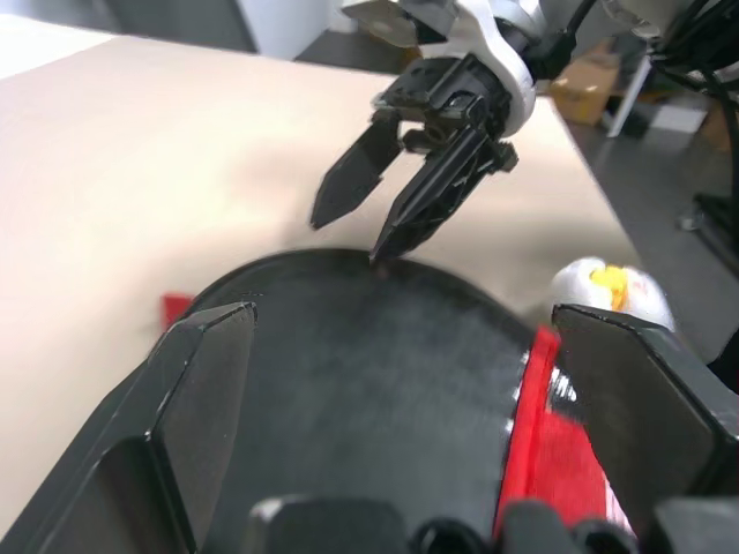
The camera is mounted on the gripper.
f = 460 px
The spot at pixel (254, 251) or the spot at pixel (644, 334): which one is nearer the camera?
Answer:
the spot at pixel (644, 334)
Find the depth of the spot at pixel (196, 426). [mm]
Answer:
roughly 68 mm
What distance is the spot at pixel (301, 382) from the camera at? [mm]
Answer:
roughly 193 mm
